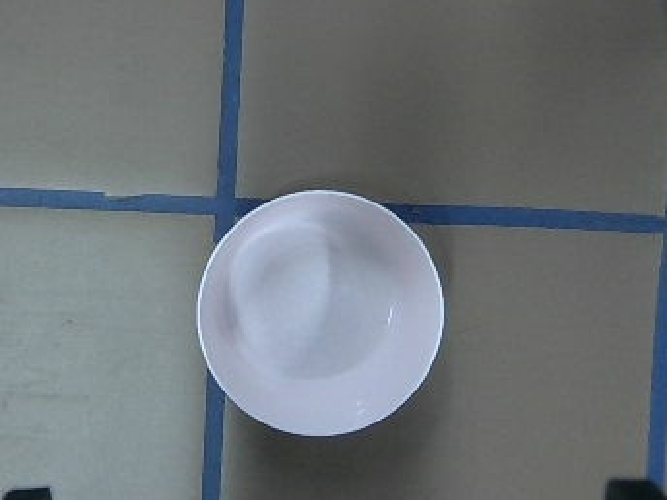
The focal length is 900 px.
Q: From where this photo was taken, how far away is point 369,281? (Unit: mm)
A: 480 millimeters.
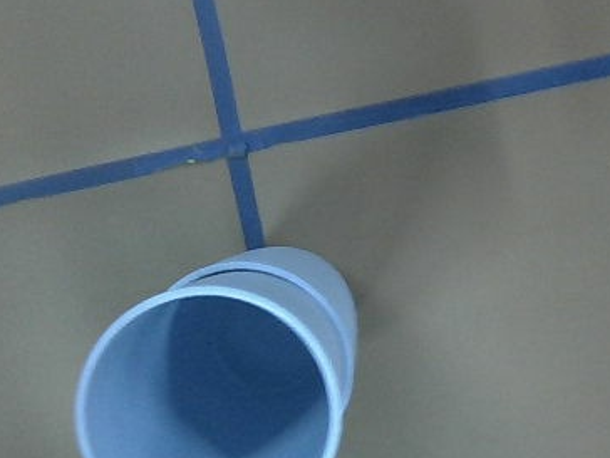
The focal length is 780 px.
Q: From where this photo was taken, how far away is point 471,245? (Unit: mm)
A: 365 millimeters.
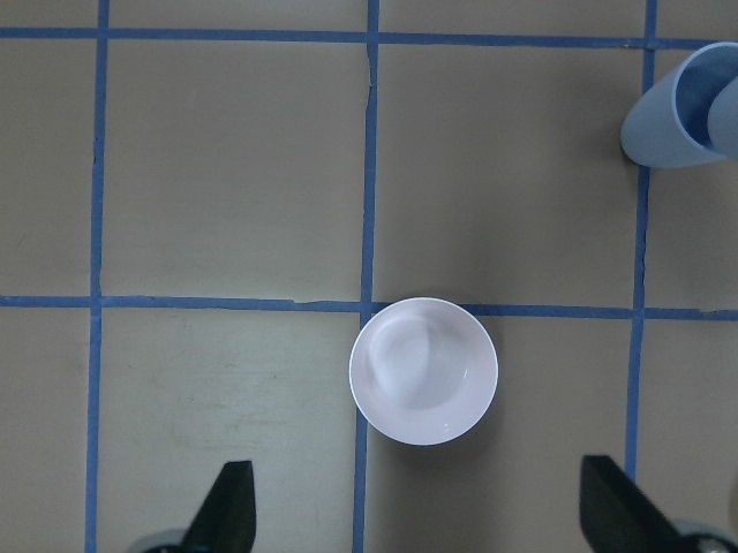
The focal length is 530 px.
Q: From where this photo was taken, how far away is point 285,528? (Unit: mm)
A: 479 millimeters.
